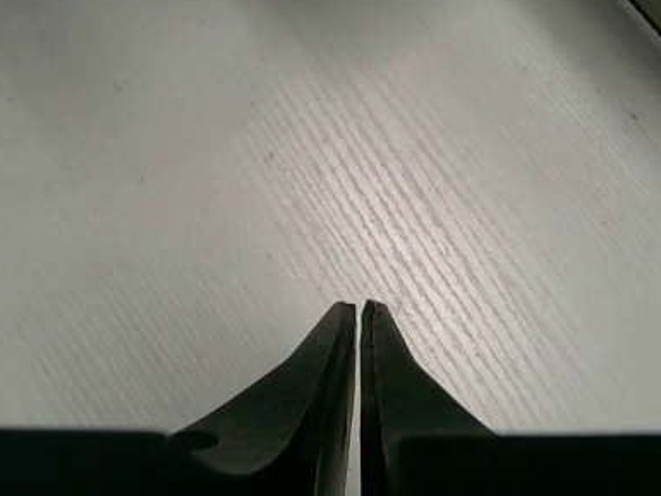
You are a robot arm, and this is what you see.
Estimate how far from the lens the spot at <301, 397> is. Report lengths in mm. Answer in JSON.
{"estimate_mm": 94}

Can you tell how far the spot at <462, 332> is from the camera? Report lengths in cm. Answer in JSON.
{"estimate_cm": 27.1}

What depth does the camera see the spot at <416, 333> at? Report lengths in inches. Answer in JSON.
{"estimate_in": 10.7}

